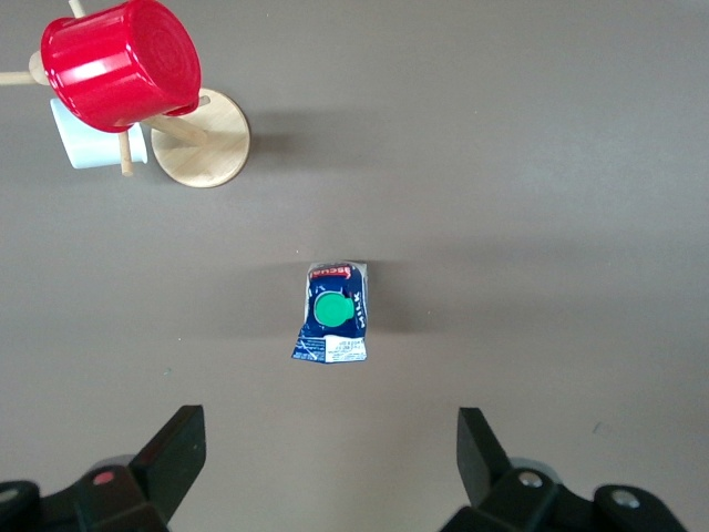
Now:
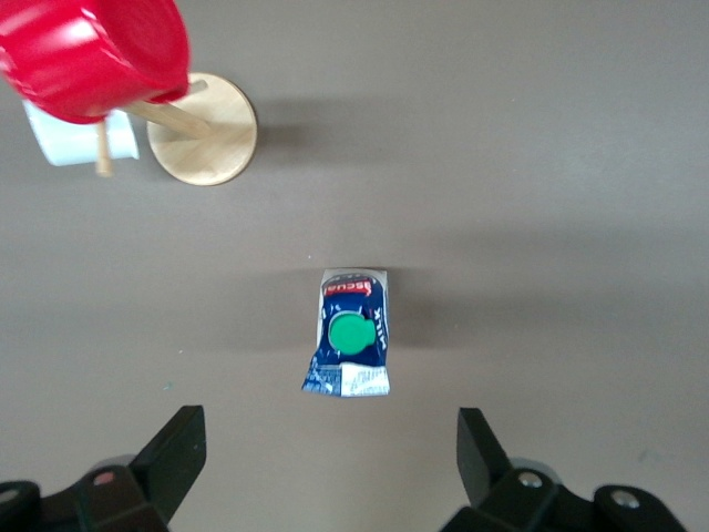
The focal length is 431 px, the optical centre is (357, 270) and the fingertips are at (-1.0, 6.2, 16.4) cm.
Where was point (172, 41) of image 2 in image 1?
[189, 67]
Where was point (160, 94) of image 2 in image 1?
[175, 109]
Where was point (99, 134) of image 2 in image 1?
[121, 141]
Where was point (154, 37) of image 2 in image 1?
[175, 64]
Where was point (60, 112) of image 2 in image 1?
[93, 122]
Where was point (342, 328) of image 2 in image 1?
[326, 304]
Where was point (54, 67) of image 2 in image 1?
[94, 86]
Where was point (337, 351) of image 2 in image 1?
[321, 325]
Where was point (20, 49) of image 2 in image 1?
[67, 71]
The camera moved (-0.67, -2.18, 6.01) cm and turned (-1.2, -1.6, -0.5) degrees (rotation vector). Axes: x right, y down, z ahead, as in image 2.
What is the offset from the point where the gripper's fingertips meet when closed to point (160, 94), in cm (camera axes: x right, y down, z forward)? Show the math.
Same point in image 1: (175, 109)
Lens distortion: small
With the camera's turn undone = (175, 109) rotated by (1.2, 1.6, 0.5) degrees = (189, 99)
Shift in x = 189 - 160 = 29 px
Pixels from centre = 189 - 357 = -168 px
Depth = (focal length × move right - pixels from centre × move ahead) / shift = (431 × (-0.67) - (-168) × 6.01) / 29 = (-288.77 - (-1009.68)) / 29 = 720.91 / 29 = 24.9 cm
Right of the camera ≈ -11.6 cm
Down from the camera ≈ -10.3 cm
Offset = (right, down, depth) - fingertips = (-11.6, -10.3, 24.9) - (-1.0, 6.2, 16.4) = (-10.6, -16.5, 8.5) cm
Between the fingers? no
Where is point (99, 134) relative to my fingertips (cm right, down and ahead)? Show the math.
Same point in image 1: (121, 141)
Lens distortion: small
With the camera's turn undone = (121, 141) rotated by (1.2, 1.6, 0.5) degrees = (136, 131)
Shift in x = 136 - 99 = 37 px
Pixels from centre = 136 - 357 = -221 px
Depth = (focal length × move right - pixels from centre × move ahead) / shift = (431 × (-0.67) - (-221) × 6.01) / 37 = (-288.77 - (-1328.21)) / 37 = 1039.44 / 37 = 28.1 cm
Right of the camera ≈ -17.1 cm
Down from the camera ≈ -9.0 cm
Offset = (right, down, depth) - fingertips = (-17.1, -9.0, 28.1) - (-1.0, 6.2, 16.4) = (-16.1, -15.2, 11.7) cm
Between the fingers? no
